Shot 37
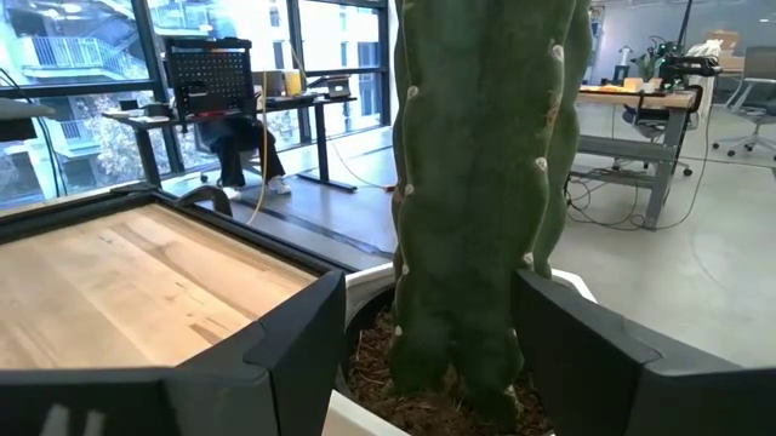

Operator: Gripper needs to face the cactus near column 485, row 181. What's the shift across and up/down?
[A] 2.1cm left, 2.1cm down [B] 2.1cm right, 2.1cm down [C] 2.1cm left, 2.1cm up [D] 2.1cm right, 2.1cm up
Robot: D
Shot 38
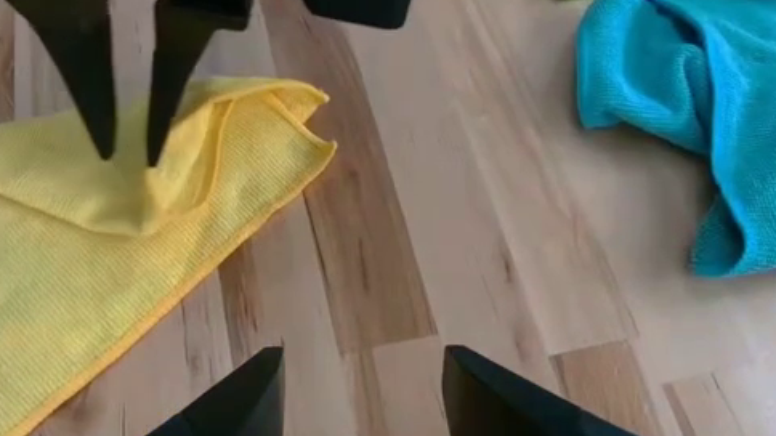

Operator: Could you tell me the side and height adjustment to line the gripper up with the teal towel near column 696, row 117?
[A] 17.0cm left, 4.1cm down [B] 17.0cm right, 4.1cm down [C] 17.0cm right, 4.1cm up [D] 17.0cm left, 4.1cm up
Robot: C
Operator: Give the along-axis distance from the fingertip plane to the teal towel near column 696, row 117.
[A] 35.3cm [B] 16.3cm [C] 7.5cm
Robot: B
